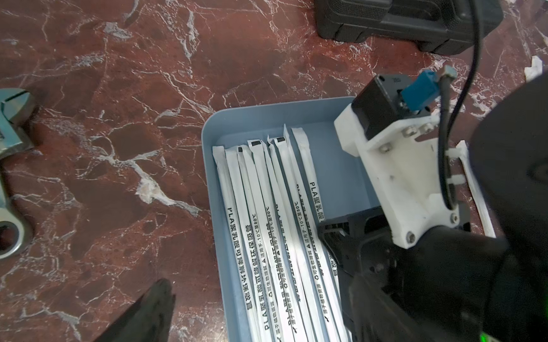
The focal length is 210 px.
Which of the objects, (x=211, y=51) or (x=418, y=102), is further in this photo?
(x=211, y=51)

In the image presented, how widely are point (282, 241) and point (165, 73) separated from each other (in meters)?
0.219

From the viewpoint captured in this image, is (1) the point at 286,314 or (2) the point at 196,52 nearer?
(1) the point at 286,314

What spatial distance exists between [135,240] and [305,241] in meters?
0.167

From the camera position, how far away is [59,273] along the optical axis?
0.178 m

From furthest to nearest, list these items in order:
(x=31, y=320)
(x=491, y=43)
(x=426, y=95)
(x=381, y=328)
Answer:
(x=491, y=43) > (x=31, y=320) > (x=426, y=95) > (x=381, y=328)

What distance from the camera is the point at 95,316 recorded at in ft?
0.586

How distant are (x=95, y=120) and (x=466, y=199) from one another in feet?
1.459

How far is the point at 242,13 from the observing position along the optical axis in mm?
275

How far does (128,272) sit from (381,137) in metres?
0.234

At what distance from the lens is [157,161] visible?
0.704 feet

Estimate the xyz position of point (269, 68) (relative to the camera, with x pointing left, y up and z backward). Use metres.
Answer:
(0.007, 0.121, -0.266)

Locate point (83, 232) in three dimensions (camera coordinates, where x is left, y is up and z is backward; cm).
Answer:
(17.7, -5.3, -18.8)

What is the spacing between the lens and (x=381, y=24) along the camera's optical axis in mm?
269

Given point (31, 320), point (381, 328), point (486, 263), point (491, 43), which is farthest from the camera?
point (491, 43)

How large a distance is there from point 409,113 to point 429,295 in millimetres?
94

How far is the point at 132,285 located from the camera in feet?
0.620

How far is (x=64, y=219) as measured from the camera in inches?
7.35

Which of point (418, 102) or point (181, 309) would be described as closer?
point (418, 102)

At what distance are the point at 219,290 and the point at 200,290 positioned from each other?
0.018 m

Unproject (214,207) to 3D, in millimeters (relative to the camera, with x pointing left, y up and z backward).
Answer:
(57, -32, -200)

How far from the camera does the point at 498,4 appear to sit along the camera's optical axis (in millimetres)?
280

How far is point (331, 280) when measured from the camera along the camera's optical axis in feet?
0.720
